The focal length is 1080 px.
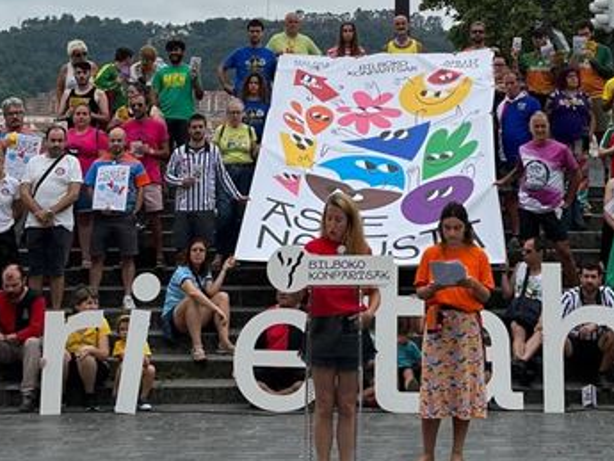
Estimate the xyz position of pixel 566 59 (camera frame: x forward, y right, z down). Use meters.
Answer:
(13.57, 3.31, -2.18)

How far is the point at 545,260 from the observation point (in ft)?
37.4

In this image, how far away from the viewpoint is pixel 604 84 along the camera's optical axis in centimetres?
1376

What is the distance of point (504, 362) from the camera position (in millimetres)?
9239

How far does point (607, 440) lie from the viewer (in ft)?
26.2

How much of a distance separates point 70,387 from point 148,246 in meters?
2.70

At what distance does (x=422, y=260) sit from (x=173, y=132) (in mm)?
6879

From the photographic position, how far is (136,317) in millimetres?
9553

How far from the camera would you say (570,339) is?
32.0ft

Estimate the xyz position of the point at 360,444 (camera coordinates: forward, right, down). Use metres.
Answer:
(8.03, 0.40, 1.58)

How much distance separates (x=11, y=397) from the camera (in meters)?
9.88

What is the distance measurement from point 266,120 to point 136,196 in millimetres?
2283

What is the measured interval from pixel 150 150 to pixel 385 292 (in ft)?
12.7

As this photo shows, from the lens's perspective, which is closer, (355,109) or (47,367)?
(47,367)

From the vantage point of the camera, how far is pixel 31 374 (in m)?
9.62

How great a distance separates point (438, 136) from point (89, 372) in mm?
4916

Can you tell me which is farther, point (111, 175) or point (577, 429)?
point (111, 175)

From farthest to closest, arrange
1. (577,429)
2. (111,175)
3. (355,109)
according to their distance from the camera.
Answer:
(355,109) > (111,175) > (577,429)

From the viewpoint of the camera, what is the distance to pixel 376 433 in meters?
8.45

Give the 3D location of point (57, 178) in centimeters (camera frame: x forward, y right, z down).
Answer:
(1081, -242, -51)

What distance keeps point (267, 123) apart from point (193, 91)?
1.25 meters

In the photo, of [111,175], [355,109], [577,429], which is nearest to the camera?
[577,429]

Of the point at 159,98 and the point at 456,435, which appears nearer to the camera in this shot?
the point at 456,435
